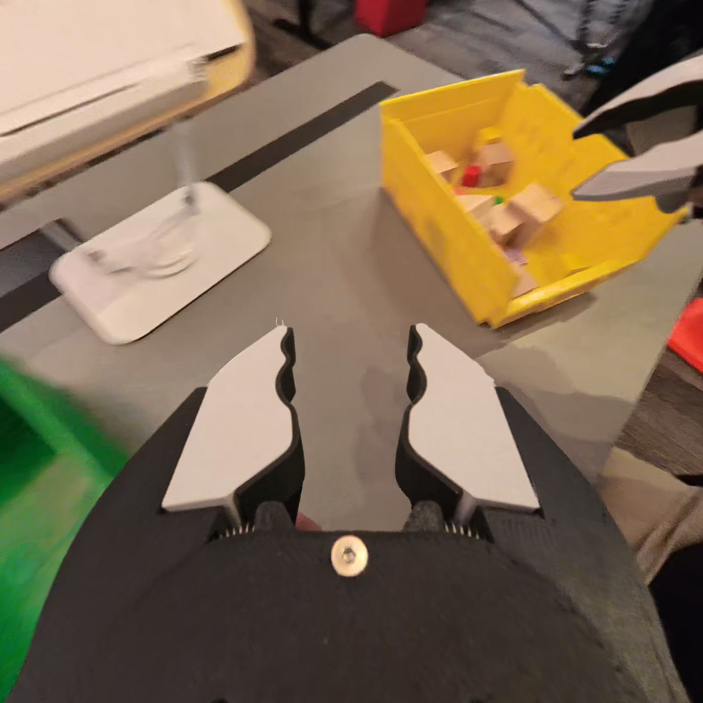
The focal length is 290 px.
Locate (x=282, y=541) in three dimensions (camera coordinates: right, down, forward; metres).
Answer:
(-0.012, 0.033, 0.051)

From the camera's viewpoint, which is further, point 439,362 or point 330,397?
point 330,397

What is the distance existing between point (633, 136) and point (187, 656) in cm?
36.1

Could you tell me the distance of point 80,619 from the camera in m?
0.045

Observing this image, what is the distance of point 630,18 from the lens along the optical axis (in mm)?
2136

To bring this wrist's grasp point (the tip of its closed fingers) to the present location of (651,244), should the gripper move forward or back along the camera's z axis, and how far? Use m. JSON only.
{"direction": "forward", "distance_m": 0.181}

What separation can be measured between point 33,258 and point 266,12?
2894 millimetres

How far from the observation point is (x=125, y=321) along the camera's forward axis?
33.9 cm

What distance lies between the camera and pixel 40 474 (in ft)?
0.905

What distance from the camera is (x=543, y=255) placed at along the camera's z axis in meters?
0.399

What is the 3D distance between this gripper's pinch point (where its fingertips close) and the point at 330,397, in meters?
0.184

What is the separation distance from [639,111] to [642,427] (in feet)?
4.073

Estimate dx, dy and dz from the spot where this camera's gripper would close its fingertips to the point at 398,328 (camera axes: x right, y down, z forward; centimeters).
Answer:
(5.5, -1.8, 20.9)

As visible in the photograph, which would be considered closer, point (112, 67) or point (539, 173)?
point (112, 67)

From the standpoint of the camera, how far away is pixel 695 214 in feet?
0.625

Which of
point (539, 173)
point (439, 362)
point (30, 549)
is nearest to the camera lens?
point (439, 362)

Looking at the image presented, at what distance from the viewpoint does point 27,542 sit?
255 mm

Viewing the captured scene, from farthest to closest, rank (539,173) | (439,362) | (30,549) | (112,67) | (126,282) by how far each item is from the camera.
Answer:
(539,173)
(126,282)
(30,549)
(112,67)
(439,362)

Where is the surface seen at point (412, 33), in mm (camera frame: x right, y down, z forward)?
(425, -2218, 2057)

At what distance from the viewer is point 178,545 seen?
5.4cm

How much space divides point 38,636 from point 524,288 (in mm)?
392

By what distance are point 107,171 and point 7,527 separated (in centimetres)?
46.3

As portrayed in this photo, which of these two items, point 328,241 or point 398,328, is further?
point 328,241

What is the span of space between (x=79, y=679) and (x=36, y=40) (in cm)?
35.3

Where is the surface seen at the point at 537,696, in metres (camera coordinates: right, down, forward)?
(0.023, 0.043, 0.036)

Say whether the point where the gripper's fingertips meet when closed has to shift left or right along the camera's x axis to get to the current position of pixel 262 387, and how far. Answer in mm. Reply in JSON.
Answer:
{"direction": "left", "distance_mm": 27}

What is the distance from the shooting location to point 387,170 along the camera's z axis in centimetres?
41.3
